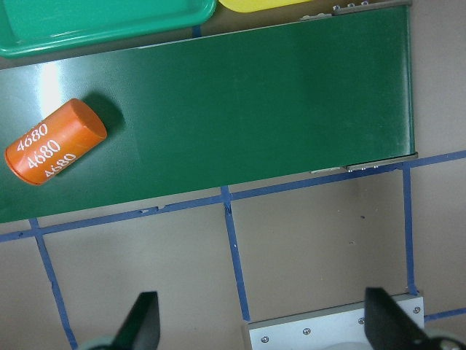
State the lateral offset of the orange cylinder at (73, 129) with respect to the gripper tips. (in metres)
Estimate: 0.160 metres left.
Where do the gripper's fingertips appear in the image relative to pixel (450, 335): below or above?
In the image, the gripper's fingertips are above pixel (450, 335).
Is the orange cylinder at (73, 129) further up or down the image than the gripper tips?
The orange cylinder at (73, 129) is further up in the image.
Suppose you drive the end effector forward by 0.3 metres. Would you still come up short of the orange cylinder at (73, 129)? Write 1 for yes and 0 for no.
0
